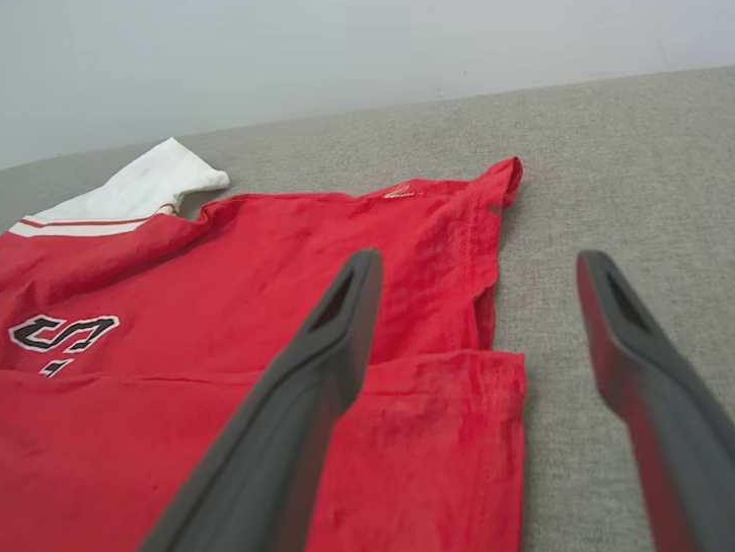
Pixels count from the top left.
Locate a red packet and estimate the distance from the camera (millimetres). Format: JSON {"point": null, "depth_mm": null}
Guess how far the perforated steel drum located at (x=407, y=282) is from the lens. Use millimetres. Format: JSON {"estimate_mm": null}
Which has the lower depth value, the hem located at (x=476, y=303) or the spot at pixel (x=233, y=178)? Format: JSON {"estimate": "hem located at (x=476, y=303)"}
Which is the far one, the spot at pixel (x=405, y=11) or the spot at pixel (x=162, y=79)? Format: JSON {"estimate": "spot at pixel (x=162, y=79)"}
